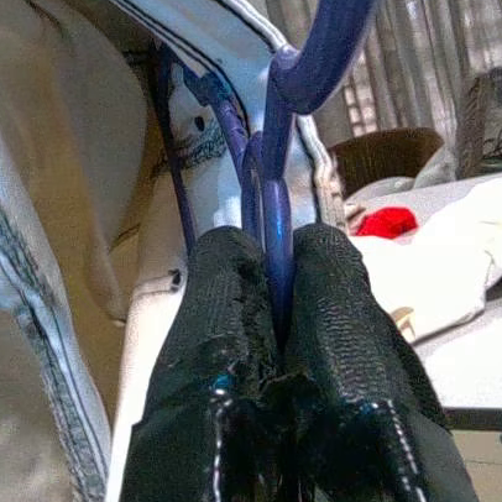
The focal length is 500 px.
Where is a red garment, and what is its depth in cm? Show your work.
Location: (392, 221)
Edges: (361, 222), (416, 222)
Apparent span = 416 - 361 = 55 px
Physical span ≈ 7.0 cm
Depth = focal length * physical span / apparent span = 500 * 7.0 / 55 = 63.6 cm
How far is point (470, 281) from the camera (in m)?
0.380
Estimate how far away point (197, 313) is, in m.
0.067
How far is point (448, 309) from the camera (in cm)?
36.7
